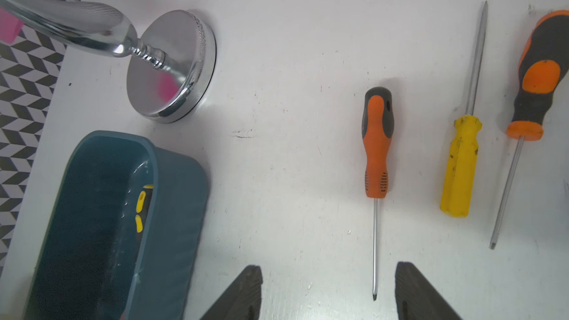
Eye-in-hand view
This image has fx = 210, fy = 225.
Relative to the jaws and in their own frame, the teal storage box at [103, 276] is 274mm to the left, 170mm down and 112mm forward.
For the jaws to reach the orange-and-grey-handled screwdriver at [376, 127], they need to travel 44mm to the right, 27mm up and 95mm forward.
